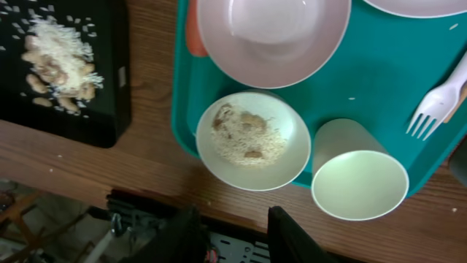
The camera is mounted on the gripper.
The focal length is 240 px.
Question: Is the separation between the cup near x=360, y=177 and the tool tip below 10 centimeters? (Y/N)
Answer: N.

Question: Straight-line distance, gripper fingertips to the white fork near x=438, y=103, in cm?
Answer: 24.8 centimeters.

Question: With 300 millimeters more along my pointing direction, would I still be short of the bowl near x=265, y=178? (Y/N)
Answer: N.

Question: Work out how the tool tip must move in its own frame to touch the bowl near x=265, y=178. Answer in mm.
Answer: Right by 37 millimeters; down by 99 millimeters; forward by 155 millimeters.

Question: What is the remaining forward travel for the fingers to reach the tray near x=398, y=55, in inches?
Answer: 6.4 inches.

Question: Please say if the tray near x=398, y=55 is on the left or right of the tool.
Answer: Right.

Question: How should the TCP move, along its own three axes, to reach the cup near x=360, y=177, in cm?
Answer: Right by 13.1 centimeters; down by 7.7 centimeters; forward by 12.7 centimeters.

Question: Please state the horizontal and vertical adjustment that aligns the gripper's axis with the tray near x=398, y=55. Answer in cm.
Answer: Right by 15.6 centimeters; up by 4.0 centimeters.

